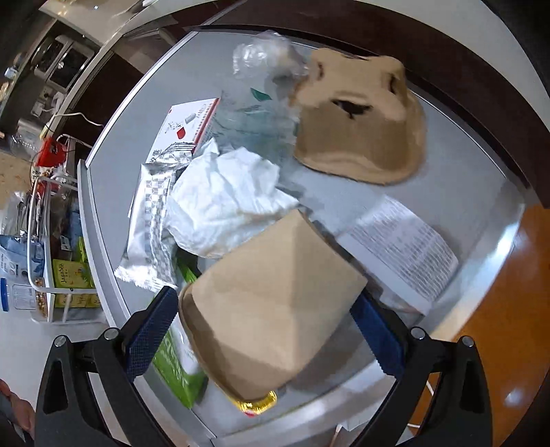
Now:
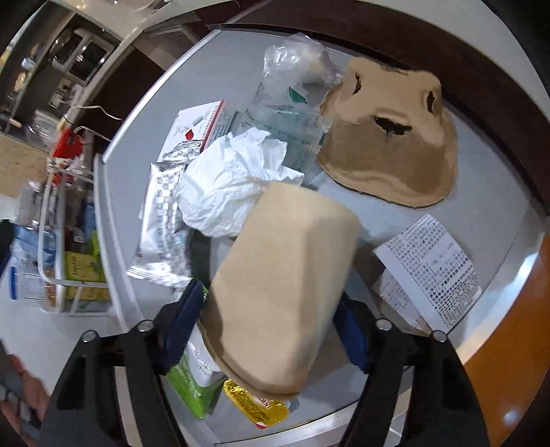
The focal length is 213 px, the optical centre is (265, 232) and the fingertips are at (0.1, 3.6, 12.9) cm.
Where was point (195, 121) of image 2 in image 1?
[188, 119]
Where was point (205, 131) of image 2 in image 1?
[197, 130]
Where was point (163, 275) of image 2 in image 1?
[149, 279]
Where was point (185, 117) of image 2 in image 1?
[177, 113]
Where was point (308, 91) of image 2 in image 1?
[278, 84]
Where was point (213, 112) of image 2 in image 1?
[207, 111]
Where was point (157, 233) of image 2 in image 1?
[144, 238]
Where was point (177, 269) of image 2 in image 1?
[163, 275]
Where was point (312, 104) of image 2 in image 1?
[280, 97]
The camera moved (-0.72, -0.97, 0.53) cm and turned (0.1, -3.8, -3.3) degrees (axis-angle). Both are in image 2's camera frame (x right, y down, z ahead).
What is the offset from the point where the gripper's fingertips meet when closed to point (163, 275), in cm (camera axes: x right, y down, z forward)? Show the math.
In image 1: (149, 279)
Lens distortion: too large to triangulate
Depth by eye ≈ 14.2 cm
Right of the camera ≈ -7.6 cm
Down from the camera ≈ 3.2 cm
From the fingertips = (right, down, depth) - fingertips = (-7.6, 3.2, 14.2) - (0.1, 3.6, 12.9) = (-7.7, -0.4, 1.3) cm
If I closed now, would that point be between the fingertips? no
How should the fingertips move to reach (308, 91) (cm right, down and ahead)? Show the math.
In image 1: (278, 84)
Lens distortion: too large to triangulate
Depth by eye ≈ 14.9 cm
Right of the camera ≈ 3.7 cm
Down from the camera ≈ -11.9 cm
From the fingertips = (right, down, depth) - fingertips = (3.7, -11.9, 14.9) - (0.1, 3.6, 12.9) = (3.6, -15.5, 2.0) cm
If I closed now, would that point be between the fingertips? no
